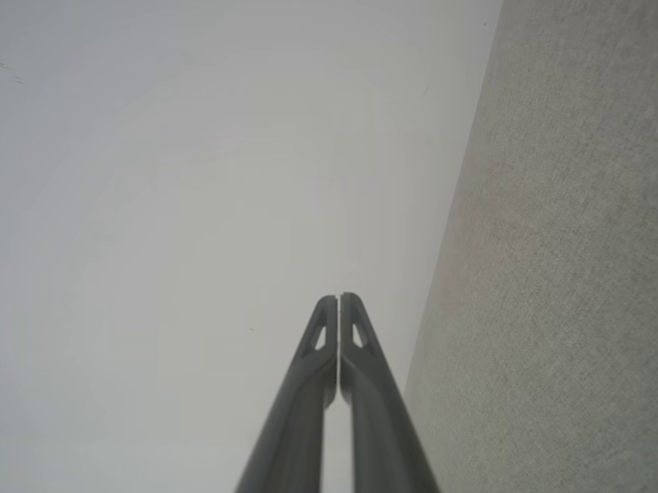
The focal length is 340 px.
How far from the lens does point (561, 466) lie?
0.190 m

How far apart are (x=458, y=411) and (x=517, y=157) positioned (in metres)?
0.250

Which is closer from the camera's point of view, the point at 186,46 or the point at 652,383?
the point at 652,383

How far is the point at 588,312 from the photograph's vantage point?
0.174 meters

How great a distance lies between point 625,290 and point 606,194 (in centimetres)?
4.8

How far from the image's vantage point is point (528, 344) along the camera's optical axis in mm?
225

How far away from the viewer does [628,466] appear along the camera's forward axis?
0.149 metres

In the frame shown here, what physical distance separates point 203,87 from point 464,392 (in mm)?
485

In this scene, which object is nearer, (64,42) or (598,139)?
(598,139)

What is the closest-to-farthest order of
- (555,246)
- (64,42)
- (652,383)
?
(652,383)
(555,246)
(64,42)

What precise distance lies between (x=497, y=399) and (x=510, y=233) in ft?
0.421

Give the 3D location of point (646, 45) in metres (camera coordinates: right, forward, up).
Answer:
(0.142, 0.143, 0.090)

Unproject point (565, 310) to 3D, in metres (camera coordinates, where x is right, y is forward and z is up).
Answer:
(0.135, 0.190, -0.037)

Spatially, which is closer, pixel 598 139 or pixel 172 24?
pixel 598 139

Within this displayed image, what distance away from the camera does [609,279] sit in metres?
0.161

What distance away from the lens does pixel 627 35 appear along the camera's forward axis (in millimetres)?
153

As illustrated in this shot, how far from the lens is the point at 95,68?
442mm

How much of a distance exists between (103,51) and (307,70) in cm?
26.7

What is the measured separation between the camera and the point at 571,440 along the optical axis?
18.3 cm

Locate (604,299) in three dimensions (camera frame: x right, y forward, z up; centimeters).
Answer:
(13.7, 16.4, -2.6)

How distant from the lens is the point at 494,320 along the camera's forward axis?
10.58 inches

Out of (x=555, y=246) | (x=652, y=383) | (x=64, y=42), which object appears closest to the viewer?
(x=652, y=383)
